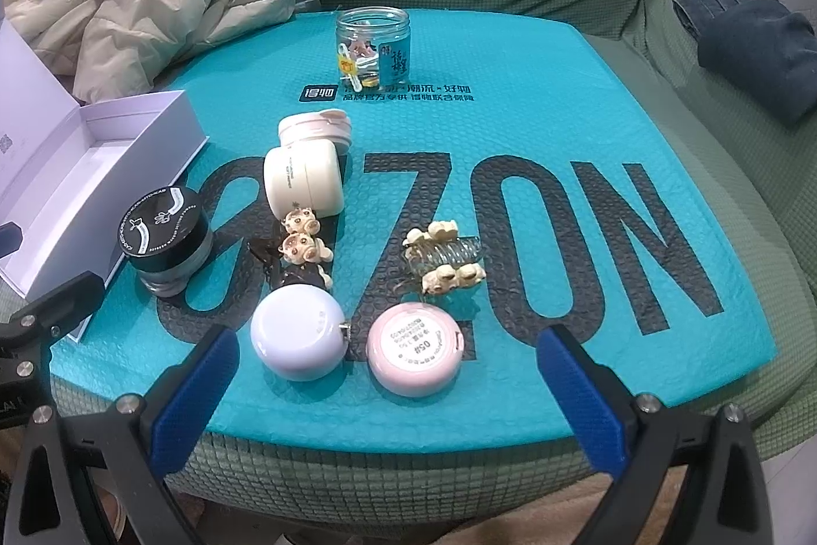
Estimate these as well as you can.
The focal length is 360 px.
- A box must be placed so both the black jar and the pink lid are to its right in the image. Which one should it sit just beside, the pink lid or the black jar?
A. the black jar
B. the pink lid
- A. the black jar
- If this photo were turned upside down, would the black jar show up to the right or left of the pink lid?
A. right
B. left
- A. right
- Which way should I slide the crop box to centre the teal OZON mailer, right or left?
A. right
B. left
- A. right
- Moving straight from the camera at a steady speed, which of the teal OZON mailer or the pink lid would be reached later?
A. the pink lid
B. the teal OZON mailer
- B. the teal OZON mailer
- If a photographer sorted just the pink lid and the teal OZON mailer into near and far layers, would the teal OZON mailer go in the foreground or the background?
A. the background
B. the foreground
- A. the background
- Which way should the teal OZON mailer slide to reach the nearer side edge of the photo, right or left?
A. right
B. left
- A. right
